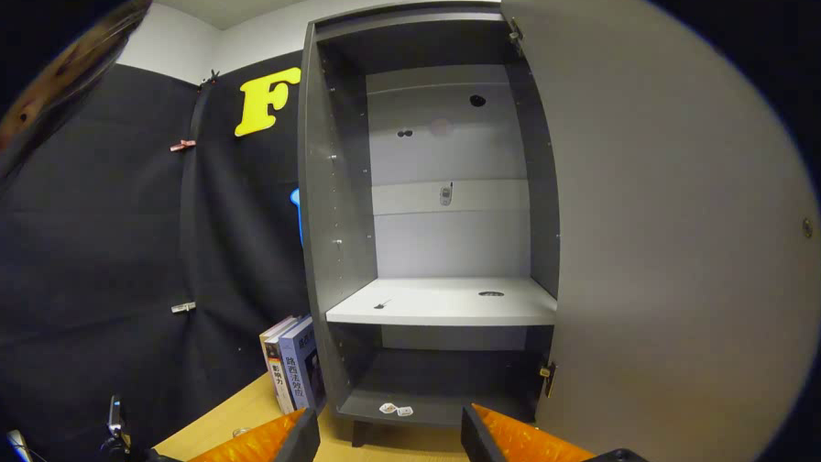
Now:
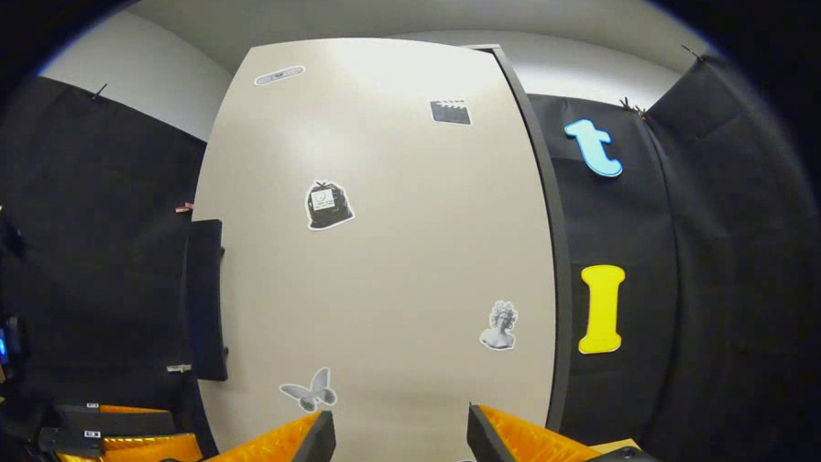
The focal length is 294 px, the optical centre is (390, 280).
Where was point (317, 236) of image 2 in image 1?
moved
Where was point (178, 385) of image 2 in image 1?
[183, 326]
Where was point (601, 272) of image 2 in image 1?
hidden
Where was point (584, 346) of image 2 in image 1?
hidden
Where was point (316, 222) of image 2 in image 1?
moved
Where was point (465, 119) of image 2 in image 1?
moved
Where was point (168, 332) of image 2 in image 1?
[170, 271]
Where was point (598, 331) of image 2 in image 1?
hidden
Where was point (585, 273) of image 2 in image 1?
hidden
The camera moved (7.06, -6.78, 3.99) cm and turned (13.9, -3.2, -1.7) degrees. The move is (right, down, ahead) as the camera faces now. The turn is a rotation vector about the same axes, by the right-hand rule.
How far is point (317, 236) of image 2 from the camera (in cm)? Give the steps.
Same point in image 1: it moved, so can't triangulate
Estimated depth ≈ 28.0 cm
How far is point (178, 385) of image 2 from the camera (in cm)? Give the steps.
Same point in image 1: (183, 326)
Lens distortion: too large to triangulate
Estimated depth ≈ 85.8 cm
